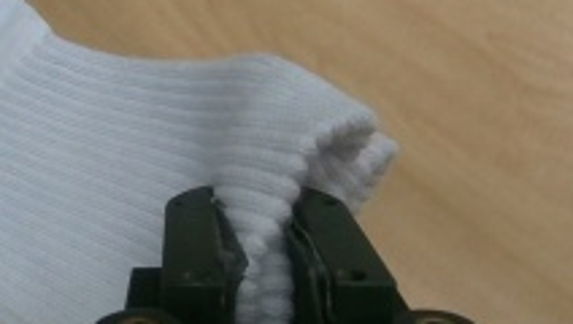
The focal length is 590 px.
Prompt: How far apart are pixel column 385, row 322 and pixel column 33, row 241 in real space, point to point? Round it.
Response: 8cm

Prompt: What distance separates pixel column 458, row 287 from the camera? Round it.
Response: 18cm

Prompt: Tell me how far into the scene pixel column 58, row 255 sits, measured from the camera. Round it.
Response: 11cm

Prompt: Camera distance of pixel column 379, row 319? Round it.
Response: 7cm

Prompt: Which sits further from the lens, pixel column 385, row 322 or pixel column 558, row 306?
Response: Pixel column 558, row 306

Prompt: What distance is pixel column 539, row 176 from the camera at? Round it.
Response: 20cm

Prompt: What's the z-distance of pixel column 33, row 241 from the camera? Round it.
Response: 11cm

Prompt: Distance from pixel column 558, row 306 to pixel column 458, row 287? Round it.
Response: 3cm

